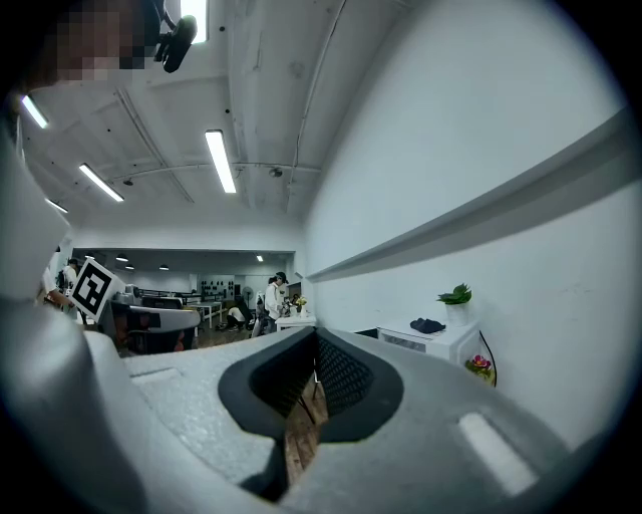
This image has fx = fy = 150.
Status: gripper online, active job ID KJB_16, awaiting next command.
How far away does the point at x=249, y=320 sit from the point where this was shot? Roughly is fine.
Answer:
3.6 meters
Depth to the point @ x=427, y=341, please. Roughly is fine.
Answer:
0.4 meters
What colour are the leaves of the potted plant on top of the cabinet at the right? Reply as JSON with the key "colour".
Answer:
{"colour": "green"}
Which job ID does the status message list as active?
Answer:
KJB_16
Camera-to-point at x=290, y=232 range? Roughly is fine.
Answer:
3.6 meters
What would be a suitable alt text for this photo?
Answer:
A fisheye view from a gripper shows a white-walled workspace with ceiling lights, people in the background and a potted plant on a cabinet.
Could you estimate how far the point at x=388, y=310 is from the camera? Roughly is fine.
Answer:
1.1 meters
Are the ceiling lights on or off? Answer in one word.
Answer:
On
